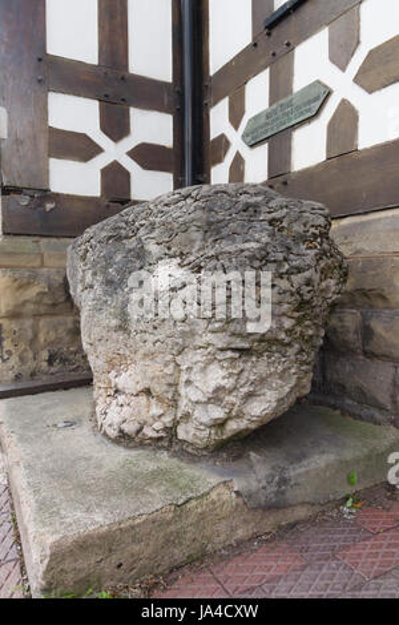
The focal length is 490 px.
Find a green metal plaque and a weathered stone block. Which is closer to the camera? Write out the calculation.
Green metal plaque: pixel (286, 113), depth ≈ 210.0 cm
Weathered stone block: pixel (193, 347), depth ≈ 141.3 cm
Comparison: 141.3 < 210.0
Answer: weathered stone block
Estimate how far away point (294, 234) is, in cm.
145.3
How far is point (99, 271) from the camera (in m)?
1.65
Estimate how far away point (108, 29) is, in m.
2.46
